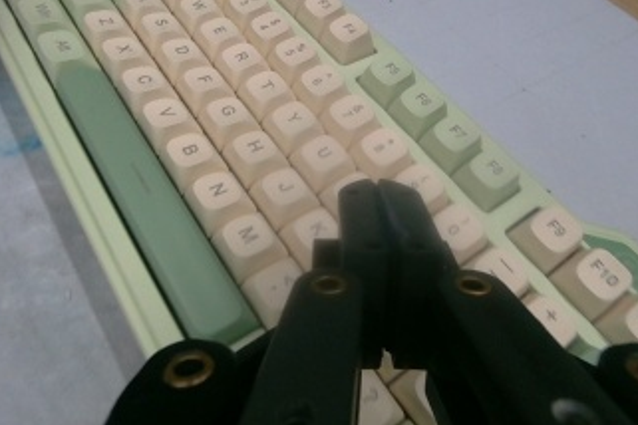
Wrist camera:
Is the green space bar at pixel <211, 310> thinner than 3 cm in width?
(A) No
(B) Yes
(B)
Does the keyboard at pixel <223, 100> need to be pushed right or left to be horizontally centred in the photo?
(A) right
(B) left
(A)
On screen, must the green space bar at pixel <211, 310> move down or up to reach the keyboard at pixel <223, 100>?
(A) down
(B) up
(B)
